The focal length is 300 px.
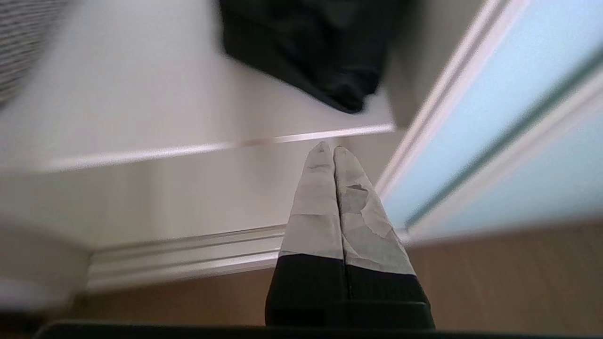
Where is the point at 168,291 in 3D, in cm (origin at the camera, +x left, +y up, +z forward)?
(38.4, -34.9, 85.1)

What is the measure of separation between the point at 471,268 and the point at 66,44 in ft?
3.82

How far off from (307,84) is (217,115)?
6.23 inches

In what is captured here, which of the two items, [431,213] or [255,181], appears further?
[255,181]

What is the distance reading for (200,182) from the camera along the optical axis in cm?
93.2

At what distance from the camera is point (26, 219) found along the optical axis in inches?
23.56

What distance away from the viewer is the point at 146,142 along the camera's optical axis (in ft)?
1.55

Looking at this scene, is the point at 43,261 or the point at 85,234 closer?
the point at 43,261

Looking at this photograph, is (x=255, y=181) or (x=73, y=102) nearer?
(x=73, y=102)

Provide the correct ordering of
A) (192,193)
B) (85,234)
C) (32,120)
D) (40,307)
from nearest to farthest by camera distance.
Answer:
(32,120), (40,307), (85,234), (192,193)

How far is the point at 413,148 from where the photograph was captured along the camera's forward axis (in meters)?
0.44

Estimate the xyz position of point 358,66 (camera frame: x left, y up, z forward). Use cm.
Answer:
(-7.5, 13.9, 40.9)

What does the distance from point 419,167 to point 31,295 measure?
0.79m

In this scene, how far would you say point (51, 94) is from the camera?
1.673 ft

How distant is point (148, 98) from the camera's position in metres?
0.51

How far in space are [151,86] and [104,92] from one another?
7.9 centimetres

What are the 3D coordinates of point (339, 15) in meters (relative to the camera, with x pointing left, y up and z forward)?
(-0.053, 0.222, 0.438)

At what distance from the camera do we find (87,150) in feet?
1.52

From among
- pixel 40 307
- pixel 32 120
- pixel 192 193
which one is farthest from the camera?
pixel 192 193

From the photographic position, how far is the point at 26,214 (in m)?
0.60

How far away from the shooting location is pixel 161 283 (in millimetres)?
859

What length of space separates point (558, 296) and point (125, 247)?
128.2 cm

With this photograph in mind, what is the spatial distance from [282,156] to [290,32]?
1.821 feet
